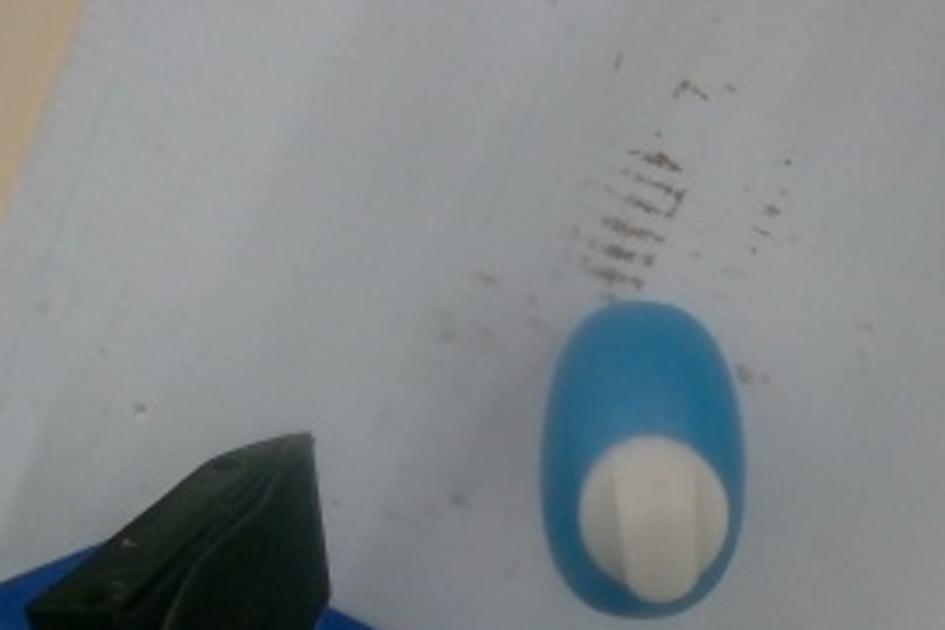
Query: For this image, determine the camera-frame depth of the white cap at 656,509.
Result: The depth is 16cm.
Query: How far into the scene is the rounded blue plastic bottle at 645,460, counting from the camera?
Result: 17cm or so.
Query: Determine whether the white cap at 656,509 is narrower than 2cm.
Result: No
